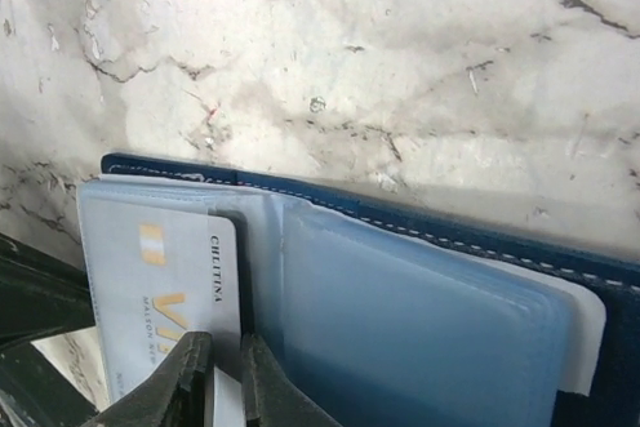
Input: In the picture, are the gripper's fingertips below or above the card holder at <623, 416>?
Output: Above.
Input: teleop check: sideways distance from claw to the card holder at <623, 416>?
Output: Right: 7.0 cm.
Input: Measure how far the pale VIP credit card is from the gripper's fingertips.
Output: 3.0 cm.
